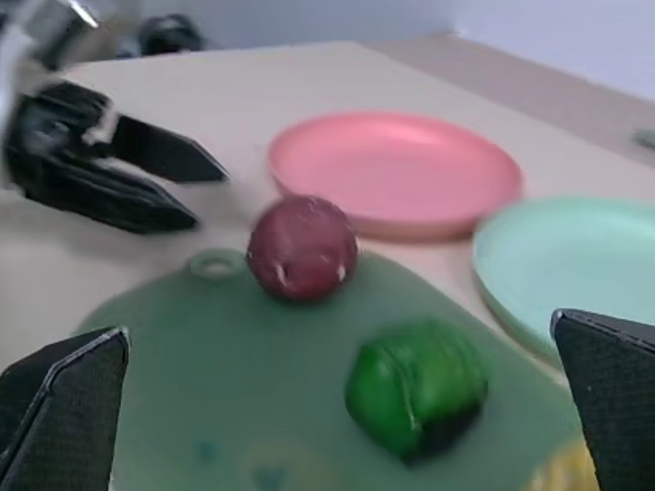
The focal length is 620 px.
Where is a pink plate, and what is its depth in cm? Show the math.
Location: (408, 175)
Edges: (270, 165), (520, 186)
Apparent span = √((520 - 270)² + (186 - 165)²) = 251 px
Actual span ≈ 18.8 cm
Depth = focal length · actual span / apparent span = 620 · 18.8 / 251 = 46.4 cm
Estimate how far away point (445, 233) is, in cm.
41.0
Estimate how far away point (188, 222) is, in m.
0.325
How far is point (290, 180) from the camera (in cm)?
47.5
